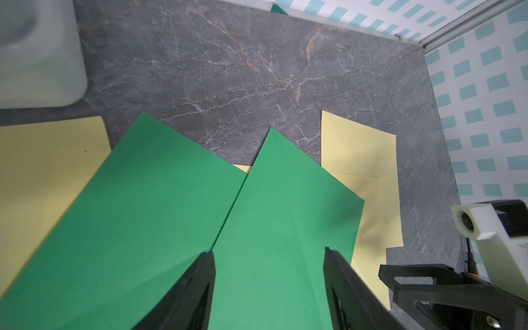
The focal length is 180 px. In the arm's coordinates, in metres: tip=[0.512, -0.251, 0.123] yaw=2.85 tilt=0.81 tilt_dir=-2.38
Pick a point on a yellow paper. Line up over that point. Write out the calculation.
Yellow paper: pixel (54, 155)
Spot straight below the gripper: (218, 234)
Gap right in the image ~ -0.127 m
Gap up in the image ~ 0.062 m
Image right, in the arm's axes = (cos(yaw), sin(yaw)) = (cos(2.85), sin(2.85)) = (-0.958, 0.287)
Image up, in the arm's axes = (-sin(yaw), cos(yaw)) = (-0.287, -0.958)
Move = gap right * image right + gap up * image up = -0.127 * (-0.958, 0.287) + 0.062 * (-0.287, -0.958) = (0.104, -0.096) m
New position = tip + move = (0.512, -0.251) + (0.104, -0.096) = (0.616, -0.347) m
Length of the move = sqrt(0.104**2 + (-0.096)**2) = 0.142 m
Lined up before the move (within 0.02 m)? 0.142 >= 0.02, so no
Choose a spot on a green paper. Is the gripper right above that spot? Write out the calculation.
Green paper: pixel (296, 212)
Spot straight below the gripper: (218, 234)
Gap right in the image ~ 0.095 m
Gap up in the image ~ 0.018 m
Image right, in the arm's axes = (cos(yaw), sin(yaw)) = (cos(2.85), sin(2.85)) = (-0.958, 0.287)
Image up, in the arm's axes = (-sin(yaw), cos(yaw)) = (-0.287, -0.958)
Move = gap right * image right + gap up * image up = 0.095 * (-0.958, 0.287) + 0.018 * (-0.287, -0.958) = (-0.096, 0.010) m
New position = tip + move = (0.512, -0.251) + (-0.096, 0.010) = (0.416, -0.241) m
Length of the move = sqrt((-0.096)**2 + 0.010**2) = 0.097 m
Lined up (within 0.02 m)? 0.097 >= 0.02, so no
